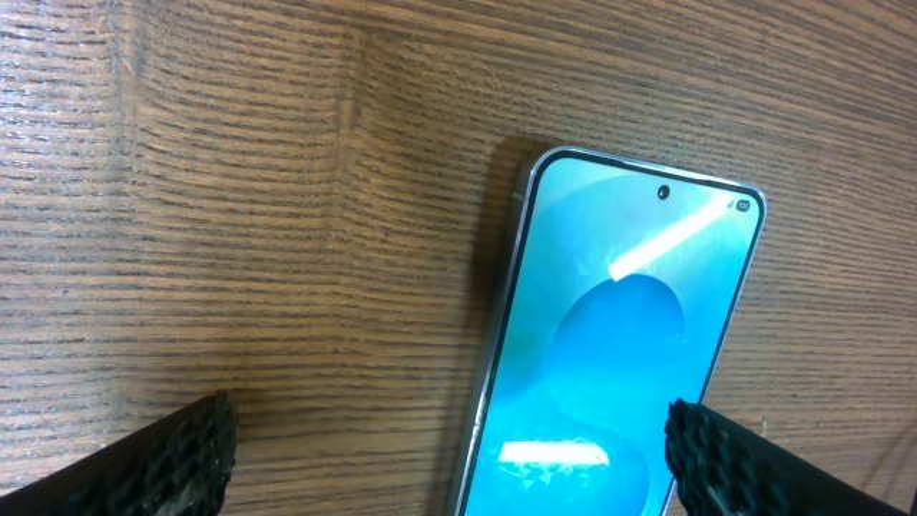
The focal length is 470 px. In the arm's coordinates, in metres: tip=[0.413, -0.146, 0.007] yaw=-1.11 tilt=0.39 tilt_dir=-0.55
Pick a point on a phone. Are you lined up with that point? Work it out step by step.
Phone: pixel (635, 238)
Spot straight below the gripper: (430, 380)
Gap right in the picture: about 0.048 m
Gap up in the picture: about 0.034 m
Picture right, in the arm's axes = (cos(yaw), sin(yaw)) = (cos(-1.11), sin(-1.11)) = (0.445, -0.896)
Picture up, in the arm's axes = (-sin(yaw), cos(yaw)) = (0.896, 0.445)
Move = gap right * picture right + gap up * picture up = 0.048 * (0.445, -0.896) + 0.034 * (0.896, 0.445) = (0.052, -0.028) m
Goal = tip + move = (0.413, -0.146) + (0.052, -0.028) = (0.465, -0.174) m
Distance to move = sqrt(0.052^2 + (-0.028)^2) = 0.059 m
Lined up (within 0.02 m)? 0.059 >= 0.02, so no
